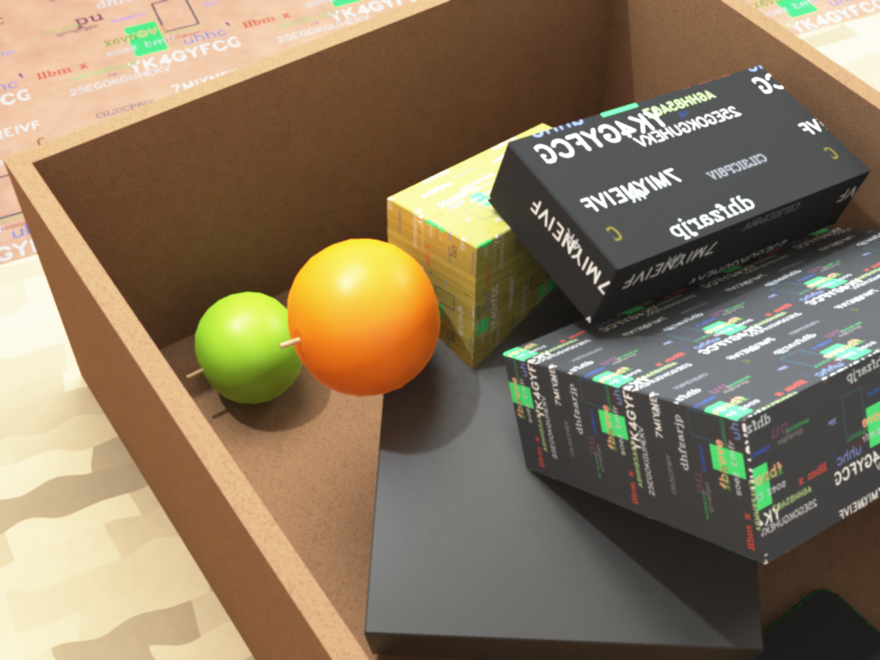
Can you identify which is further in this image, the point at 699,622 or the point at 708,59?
the point at 708,59

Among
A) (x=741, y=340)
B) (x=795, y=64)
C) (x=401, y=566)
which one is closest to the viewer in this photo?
(x=741, y=340)

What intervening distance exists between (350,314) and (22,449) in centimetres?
25.1

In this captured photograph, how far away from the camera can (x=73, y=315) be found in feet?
2.074

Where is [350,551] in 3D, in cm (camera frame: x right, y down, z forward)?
(-4.8, 11.8, 64.4)

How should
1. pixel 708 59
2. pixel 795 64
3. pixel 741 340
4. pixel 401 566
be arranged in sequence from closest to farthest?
pixel 741 340, pixel 401 566, pixel 795 64, pixel 708 59

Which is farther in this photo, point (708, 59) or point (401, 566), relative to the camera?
point (708, 59)

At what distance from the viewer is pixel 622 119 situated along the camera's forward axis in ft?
1.969

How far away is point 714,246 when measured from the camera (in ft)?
1.889

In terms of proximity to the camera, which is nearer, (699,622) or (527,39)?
(699,622)

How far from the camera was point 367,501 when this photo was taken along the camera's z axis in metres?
0.665

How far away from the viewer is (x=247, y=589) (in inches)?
20.68

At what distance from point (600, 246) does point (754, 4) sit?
1.917 meters

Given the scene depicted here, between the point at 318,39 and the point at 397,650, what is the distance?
0.329 metres

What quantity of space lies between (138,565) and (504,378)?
21.9 centimetres

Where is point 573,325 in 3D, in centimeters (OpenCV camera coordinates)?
(6.6, -0.2, 59.5)

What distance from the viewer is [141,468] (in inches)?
26.41

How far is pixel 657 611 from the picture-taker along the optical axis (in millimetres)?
561

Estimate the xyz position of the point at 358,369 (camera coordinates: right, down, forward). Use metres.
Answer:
(-0.038, 0.018, 0.568)

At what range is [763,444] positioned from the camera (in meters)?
0.455

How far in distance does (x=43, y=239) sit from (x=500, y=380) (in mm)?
240

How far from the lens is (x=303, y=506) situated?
66.3cm

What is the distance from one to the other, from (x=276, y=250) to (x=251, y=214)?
39 millimetres
